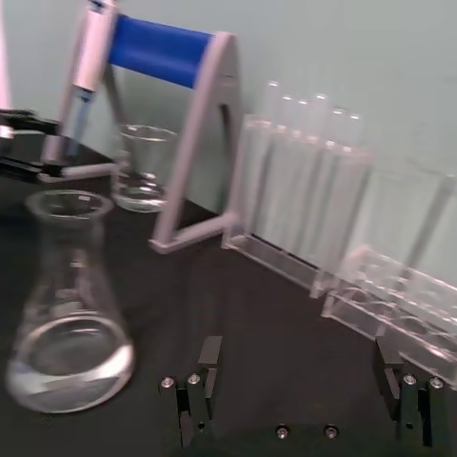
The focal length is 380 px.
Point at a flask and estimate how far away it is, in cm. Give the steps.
Pixel: (70, 306)
Edge pixels: (64, 412), (92, 192)
Size in the image = sqrt((92 - 64)**2 + (412 - 192)**2) = 222 px
Physical size ~ 15.7 cm
Distance from the camera = focal length * physical size / size in the image = 380 * 15.7 / 222 = 26.9 cm
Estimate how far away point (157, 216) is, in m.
0.58
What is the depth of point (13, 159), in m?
0.38
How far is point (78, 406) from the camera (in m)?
0.27
